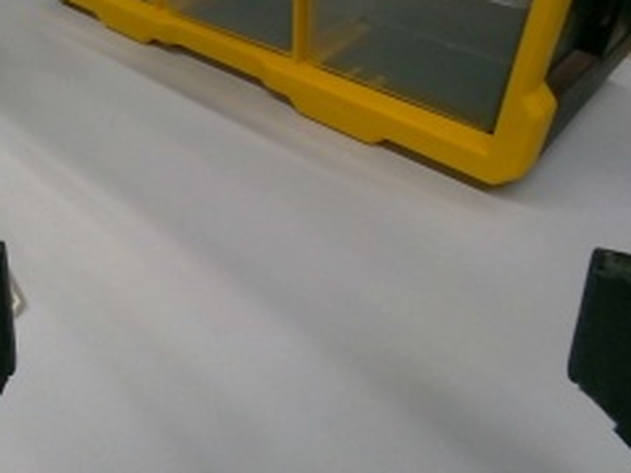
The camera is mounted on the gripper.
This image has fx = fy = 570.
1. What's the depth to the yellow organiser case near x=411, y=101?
around 11.7 inches
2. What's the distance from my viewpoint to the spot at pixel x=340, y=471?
around 7.5 inches
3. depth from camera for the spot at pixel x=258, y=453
around 7.6 inches
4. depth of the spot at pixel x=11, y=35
around 15.8 inches
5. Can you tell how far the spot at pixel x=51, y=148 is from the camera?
around 12.0 inches
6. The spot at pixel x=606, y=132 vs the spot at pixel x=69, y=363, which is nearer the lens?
the spot at pixel x=69, y=363
